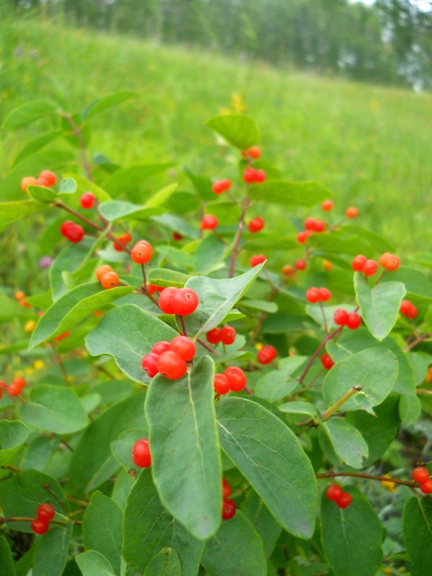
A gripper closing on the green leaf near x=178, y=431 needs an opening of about 18 mm.
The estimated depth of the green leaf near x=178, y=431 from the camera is 195 mm.
